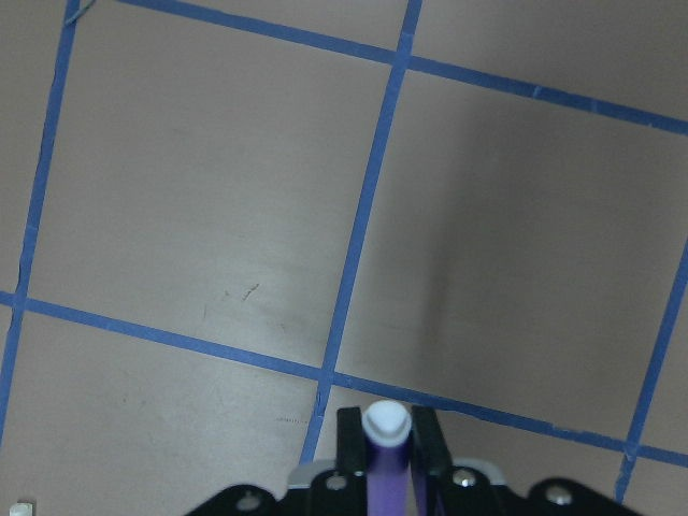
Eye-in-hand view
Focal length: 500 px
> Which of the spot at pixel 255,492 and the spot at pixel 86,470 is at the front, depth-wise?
the spot at pixel 255,492
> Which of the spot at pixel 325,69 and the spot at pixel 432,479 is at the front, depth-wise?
the spot at pixel 432,479
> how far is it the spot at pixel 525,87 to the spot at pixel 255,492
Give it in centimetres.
33.8 centimeters
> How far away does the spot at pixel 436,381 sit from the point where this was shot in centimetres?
37.8 centimeters
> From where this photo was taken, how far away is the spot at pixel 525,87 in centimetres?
35.7 centimeters
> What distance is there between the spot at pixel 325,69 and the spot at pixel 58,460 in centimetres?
36.5 centimeters
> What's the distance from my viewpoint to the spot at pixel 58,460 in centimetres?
39.1 centimeters
